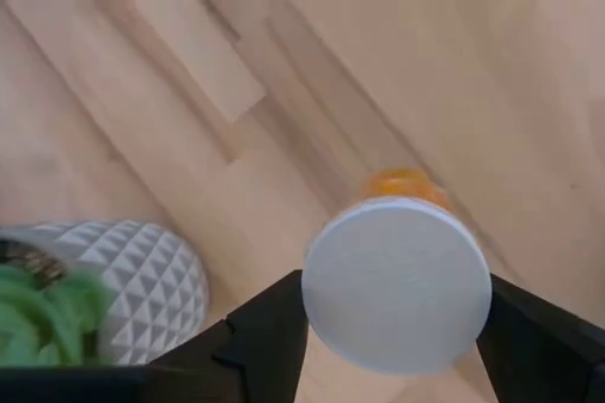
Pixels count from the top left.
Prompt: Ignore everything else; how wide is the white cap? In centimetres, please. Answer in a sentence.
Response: In reality, the white cap is 4.4 cm wide.

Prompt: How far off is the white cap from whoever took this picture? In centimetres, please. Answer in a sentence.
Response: By my estimate, the white cap is 9.0 cm from the camera.

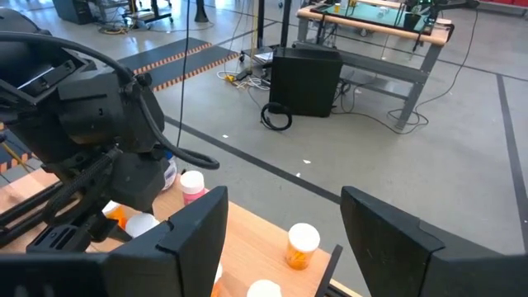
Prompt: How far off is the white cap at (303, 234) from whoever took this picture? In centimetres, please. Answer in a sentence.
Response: By my estimate, the white cap at (303, 234) is 39.4 cm from the camera.

